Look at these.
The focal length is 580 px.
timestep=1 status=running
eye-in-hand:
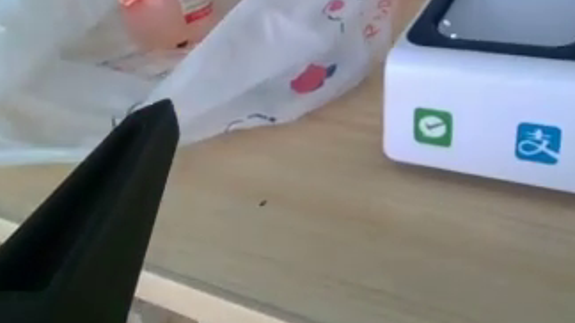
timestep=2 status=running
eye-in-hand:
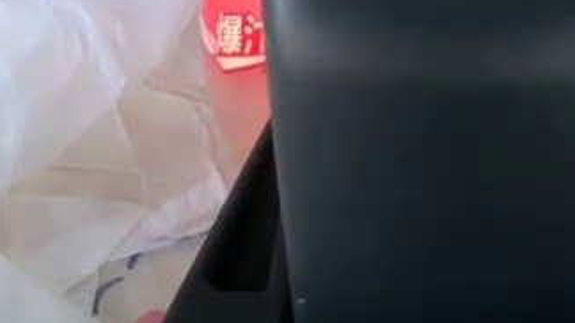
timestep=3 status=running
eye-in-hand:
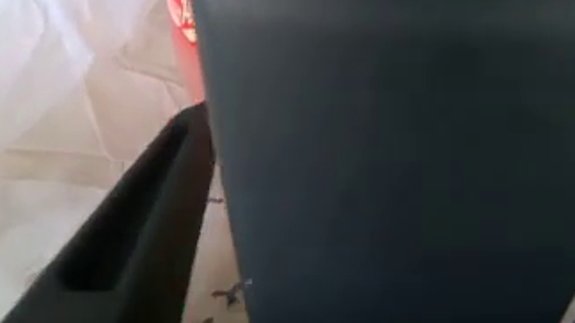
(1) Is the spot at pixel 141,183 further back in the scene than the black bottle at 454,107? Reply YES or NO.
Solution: YES
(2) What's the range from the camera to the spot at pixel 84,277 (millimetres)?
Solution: 85 mm.
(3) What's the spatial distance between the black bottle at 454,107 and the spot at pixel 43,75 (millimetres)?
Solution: About 127 mm.
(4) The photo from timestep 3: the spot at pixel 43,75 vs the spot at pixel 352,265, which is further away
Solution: I'd go with the spot at pixel 43,75.
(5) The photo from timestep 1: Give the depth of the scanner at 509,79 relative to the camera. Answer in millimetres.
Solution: The scanner at 509,79 sits about 238 mm away.
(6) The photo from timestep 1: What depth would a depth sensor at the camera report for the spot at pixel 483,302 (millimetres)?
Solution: Looks like 216 mm.
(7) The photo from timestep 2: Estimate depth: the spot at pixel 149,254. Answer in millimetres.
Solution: It's about 150 mm away.
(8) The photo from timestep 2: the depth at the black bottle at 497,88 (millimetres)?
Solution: Close to 47 mm.
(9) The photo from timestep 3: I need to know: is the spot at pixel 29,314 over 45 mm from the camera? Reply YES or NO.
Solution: YES
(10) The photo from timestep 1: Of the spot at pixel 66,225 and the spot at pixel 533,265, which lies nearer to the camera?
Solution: The spot at pixel 66,225 is nearer.
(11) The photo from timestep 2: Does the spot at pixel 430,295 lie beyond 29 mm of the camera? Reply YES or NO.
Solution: YES
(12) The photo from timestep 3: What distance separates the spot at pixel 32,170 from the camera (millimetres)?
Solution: Estimated at 148 mm.
